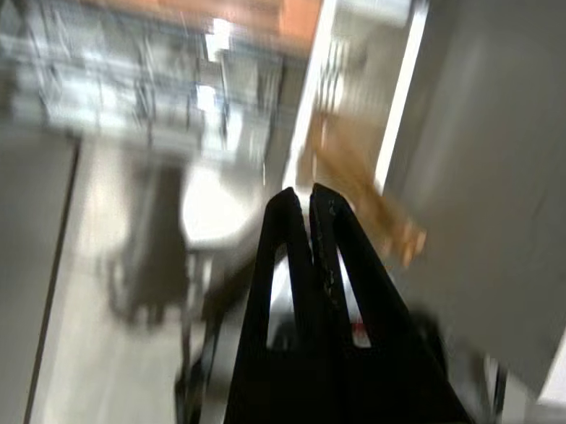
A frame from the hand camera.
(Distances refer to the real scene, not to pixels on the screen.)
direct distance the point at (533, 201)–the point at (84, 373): 932 mm
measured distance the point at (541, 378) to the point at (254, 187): 771 mm
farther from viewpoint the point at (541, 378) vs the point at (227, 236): The point at (227, 236)
